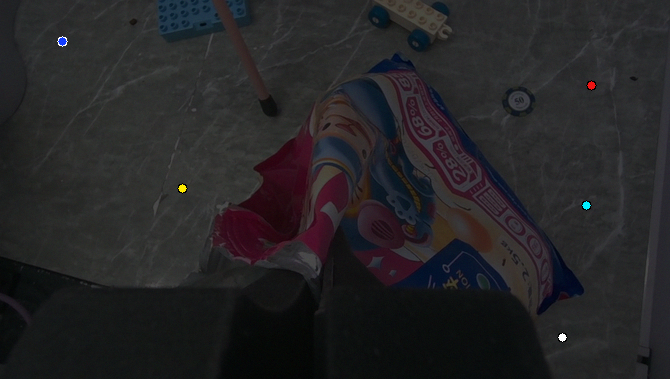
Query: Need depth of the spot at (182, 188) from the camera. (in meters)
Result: around 0.455 m
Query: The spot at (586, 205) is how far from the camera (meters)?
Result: around 0.406 m
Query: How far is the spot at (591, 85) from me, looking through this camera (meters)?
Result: around 0.431 m
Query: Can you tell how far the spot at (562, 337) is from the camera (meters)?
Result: around 0.383 m
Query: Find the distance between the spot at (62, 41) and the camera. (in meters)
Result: around 0.513 m
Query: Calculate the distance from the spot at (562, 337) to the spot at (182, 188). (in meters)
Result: around 0.497 m
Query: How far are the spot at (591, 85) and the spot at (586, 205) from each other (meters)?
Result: around 0.155 m
